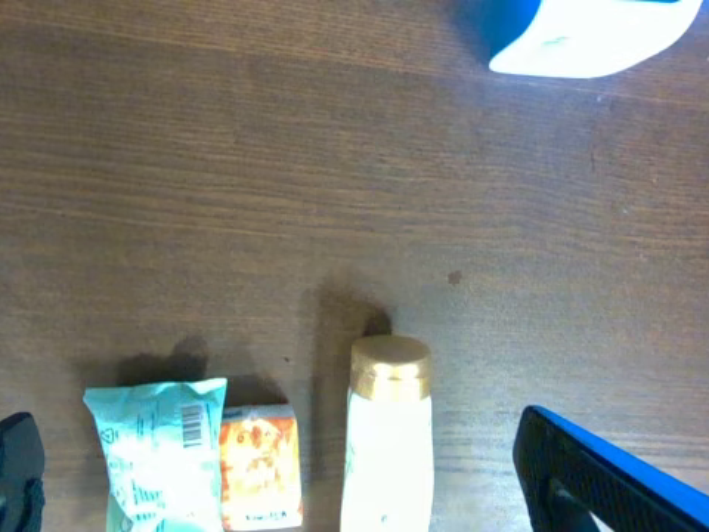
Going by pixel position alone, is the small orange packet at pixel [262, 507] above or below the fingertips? The small orange packet at pixel [262, 507] appears below the fingertips in the image.
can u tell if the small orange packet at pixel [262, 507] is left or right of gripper For the small orange packet at pixel [262, 507], it's left.
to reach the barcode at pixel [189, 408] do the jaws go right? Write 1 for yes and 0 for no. 0
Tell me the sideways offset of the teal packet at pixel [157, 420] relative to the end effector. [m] 0.071m left, more or less.
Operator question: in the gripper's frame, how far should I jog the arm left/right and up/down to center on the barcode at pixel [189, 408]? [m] The alignment correction needed for the barcode at pixel [189, 408] in the gripper's own frame is 0.054m left and 0.123m down.
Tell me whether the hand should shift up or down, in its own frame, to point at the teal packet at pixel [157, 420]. To aim directly at the teal packet at pixel [157, 420], the end effector must shift, in its own frame, down.
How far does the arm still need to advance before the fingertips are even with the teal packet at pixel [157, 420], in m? Around 0.134m to go.
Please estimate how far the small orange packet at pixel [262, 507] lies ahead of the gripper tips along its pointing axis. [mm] About 128mm, forward only.
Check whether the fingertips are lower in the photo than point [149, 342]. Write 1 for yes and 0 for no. 1.
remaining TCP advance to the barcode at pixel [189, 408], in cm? The barcode at pixel [189, 408] is 14.2cm ahead.
